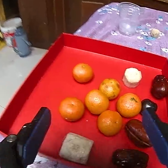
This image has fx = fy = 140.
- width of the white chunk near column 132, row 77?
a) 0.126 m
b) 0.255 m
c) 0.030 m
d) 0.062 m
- c
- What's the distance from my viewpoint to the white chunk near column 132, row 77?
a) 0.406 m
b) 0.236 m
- b
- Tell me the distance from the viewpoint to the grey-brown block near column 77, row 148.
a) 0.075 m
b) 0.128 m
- b
